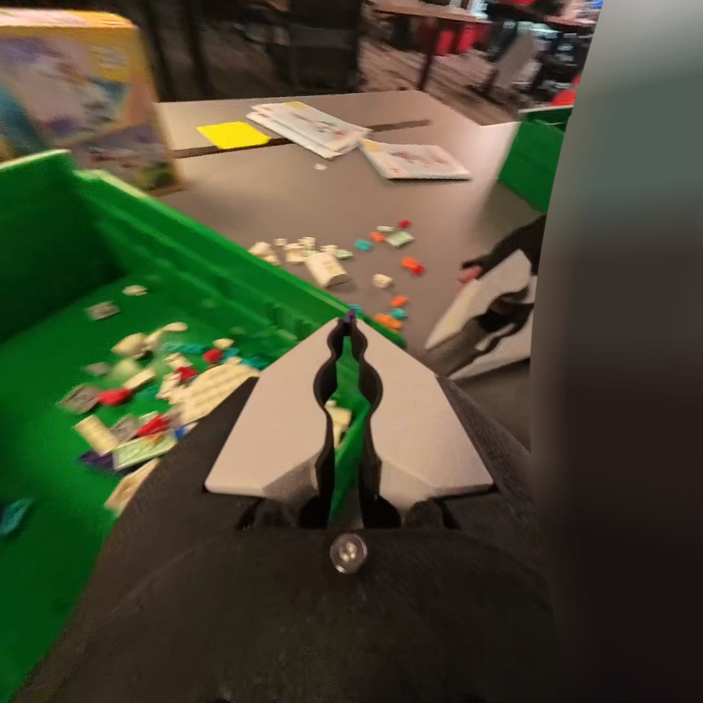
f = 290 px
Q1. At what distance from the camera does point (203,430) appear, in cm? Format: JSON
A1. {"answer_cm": 7.7}

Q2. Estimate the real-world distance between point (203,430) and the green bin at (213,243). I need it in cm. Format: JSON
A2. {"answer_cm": 15.8}

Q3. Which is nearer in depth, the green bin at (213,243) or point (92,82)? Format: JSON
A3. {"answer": "green bin at (213,243)"}

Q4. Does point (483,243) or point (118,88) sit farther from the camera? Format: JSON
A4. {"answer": "point (483,243)"}

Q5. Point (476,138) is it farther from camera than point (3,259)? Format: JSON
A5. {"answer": true}

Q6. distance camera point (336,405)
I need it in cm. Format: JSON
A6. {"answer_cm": 24.5}

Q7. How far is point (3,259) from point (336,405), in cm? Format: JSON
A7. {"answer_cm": 26.0}

